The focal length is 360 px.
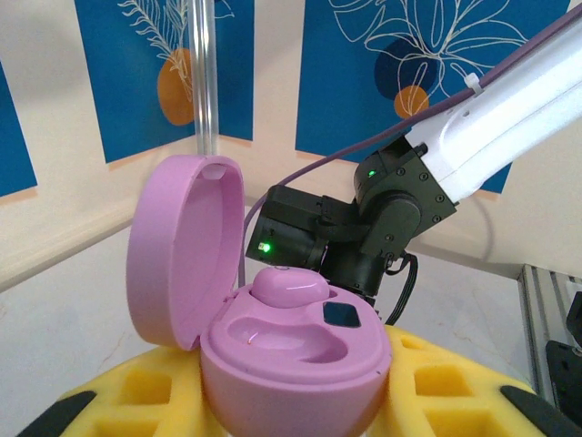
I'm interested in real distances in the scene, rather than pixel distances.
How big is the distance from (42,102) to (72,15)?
5.49 inches

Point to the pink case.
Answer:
[291, 355]

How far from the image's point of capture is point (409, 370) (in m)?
0.070

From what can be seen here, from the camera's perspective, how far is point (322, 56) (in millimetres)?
688

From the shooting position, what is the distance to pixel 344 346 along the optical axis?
2.80 inches

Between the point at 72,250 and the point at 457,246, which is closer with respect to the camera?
the point at 72,250

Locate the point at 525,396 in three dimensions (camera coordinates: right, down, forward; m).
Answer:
(0.041, 0.031, 0.062)

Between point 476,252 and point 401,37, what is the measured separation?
426 millimetres

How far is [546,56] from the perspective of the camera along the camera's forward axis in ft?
0.763

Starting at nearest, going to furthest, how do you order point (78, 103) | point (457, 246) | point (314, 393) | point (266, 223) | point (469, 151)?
point (314, 393)
point (469, 151)
point (266, 223)
point (78, 103)
point (457, 246)

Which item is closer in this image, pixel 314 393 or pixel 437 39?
pixel 314 393

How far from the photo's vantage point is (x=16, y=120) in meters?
0.504

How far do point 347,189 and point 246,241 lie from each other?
250 millimetres

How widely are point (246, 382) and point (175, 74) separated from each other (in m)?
0.798

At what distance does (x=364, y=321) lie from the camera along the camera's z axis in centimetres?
8.0

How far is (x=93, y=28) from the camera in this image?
56.9cm

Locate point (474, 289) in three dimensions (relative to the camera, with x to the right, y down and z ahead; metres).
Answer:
(0.302, 0.119, 0.587)

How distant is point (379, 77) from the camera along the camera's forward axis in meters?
0.655

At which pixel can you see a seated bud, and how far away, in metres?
[288,286], 0.087 metres
